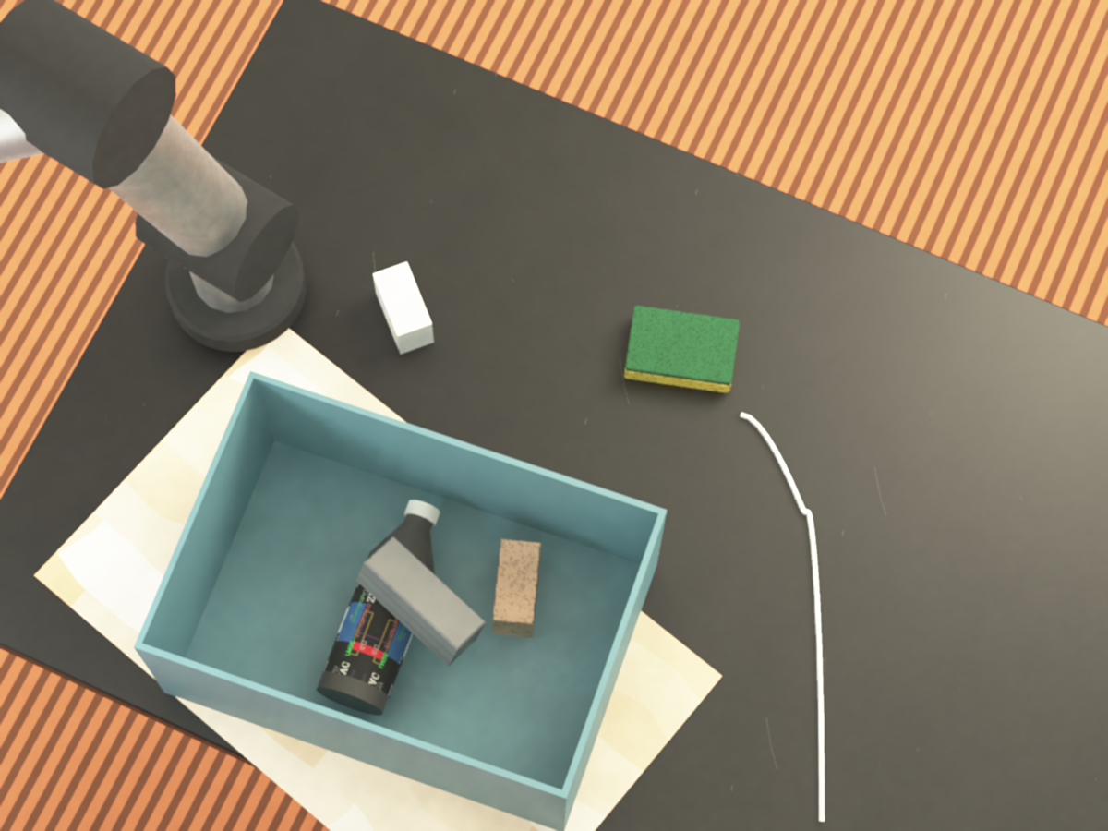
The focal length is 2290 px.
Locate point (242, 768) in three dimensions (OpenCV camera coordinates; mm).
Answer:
(-396, 449, 2907)

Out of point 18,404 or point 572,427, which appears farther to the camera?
point 18,404

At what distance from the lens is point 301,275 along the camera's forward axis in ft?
7.08

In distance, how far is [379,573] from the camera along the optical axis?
1977 mm

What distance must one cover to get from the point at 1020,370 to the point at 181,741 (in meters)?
1.27

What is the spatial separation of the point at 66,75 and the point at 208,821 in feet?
4.89

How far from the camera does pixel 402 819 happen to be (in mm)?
2019

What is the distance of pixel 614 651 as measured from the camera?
189.7 centimetres

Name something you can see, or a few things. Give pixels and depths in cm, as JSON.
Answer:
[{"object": "sponge", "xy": [681, 349], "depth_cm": 214.2}, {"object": "box", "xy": [516, 588], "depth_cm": 203.4}]

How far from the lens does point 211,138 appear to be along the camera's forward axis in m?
2.24

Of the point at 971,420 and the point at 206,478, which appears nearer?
the point at 206,478

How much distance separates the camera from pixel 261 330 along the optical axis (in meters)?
2.14

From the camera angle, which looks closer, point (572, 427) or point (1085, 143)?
point (572, 427)

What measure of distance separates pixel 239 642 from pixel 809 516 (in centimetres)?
53.4

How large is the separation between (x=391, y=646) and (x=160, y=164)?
49.7cm

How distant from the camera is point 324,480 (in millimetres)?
2121

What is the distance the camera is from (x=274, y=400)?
6.610ft

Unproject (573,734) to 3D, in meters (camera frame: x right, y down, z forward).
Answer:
(0.018, 0.285, 2.042)
